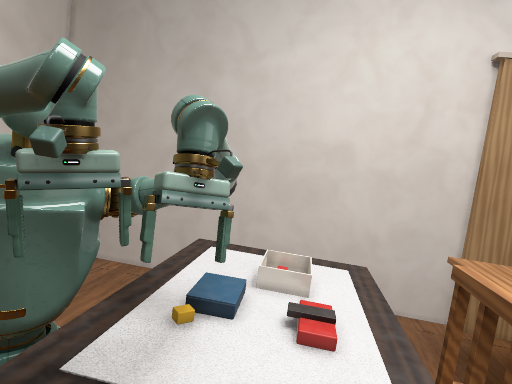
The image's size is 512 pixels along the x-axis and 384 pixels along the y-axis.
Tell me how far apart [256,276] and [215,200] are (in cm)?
70.6

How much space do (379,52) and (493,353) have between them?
8.067 ft

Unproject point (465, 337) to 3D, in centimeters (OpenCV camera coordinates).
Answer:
(165.7, 115.1, 257.3)

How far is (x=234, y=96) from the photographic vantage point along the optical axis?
2.90 metres

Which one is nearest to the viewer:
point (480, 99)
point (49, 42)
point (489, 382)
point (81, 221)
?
point (81, 221)

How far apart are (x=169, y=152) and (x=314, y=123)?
1.35 meters

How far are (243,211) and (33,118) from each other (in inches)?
92.09

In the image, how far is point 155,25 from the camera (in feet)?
9.76

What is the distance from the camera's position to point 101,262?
10.298 feet

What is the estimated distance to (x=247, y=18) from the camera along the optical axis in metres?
2.84

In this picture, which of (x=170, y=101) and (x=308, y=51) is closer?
(x=308, y=51)

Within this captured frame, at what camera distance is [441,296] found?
2748 mm

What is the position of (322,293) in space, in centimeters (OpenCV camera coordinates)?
(21.9, 33.5, 107.3)

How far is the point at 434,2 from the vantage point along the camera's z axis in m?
2.60

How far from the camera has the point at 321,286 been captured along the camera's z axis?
3.728 feet

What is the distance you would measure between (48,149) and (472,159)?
3036mm

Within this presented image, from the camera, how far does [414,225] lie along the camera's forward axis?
8.994 feet

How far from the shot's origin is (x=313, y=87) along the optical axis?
279.1 centimetres

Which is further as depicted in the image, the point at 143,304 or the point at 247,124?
the point at 247,124

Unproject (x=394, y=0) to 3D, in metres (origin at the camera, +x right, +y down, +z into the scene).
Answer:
(1.125, -1.555, 2.641)

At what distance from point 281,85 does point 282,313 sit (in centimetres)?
232.0

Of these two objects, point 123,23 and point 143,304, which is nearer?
point 143,304

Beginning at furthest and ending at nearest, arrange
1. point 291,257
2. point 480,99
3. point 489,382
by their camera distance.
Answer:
point 480,99 → point 489,382 → point 291,257
